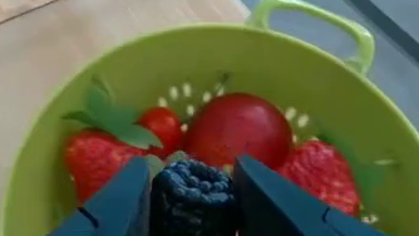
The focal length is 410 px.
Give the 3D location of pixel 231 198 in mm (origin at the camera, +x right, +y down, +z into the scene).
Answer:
(5, 19, 99)

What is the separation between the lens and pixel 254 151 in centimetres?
16.0

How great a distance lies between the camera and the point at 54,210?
5.92 inches

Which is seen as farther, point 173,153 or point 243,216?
point 173,153

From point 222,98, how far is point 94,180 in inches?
2.56

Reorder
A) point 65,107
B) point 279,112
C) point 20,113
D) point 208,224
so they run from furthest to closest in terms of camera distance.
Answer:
1. point 20,113
2. point 279,112
3. point 65,107
4. point 208,224

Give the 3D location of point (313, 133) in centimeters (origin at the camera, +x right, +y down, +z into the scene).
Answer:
(4.3, 0.7, 18.1)

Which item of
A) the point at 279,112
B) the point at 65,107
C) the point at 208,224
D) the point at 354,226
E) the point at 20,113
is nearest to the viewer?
the point at 354,226

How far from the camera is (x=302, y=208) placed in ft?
0.260

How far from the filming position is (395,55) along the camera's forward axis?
5.247 ft

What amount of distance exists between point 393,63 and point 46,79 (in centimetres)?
155.9

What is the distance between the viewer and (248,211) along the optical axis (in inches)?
3.75

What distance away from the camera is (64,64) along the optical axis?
0.240 meters

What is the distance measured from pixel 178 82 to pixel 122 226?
0.394 feet

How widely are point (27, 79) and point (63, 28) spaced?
4.4 centimetres

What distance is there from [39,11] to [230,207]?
8.60 inches

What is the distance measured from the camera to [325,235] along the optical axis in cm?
7.0

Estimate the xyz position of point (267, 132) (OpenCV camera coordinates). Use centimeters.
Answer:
(2.2, 0.6, 16.4)

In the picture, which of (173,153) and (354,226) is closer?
(354,226)

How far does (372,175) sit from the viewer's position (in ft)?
0.539

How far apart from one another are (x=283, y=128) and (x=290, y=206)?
0.299ft

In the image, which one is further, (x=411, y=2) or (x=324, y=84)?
(x=411, y=2)

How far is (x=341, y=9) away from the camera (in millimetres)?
1686
